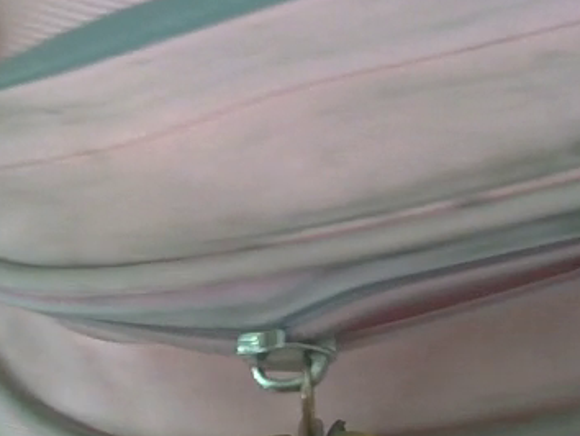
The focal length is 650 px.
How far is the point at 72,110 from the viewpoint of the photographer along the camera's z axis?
133mm

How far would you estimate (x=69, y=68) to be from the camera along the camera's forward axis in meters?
0.14

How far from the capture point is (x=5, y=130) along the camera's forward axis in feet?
0.43

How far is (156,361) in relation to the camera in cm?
13.8

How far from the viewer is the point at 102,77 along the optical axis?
5.27 inches

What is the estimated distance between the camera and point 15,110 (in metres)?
0.13

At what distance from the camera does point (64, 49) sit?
0.447 ft
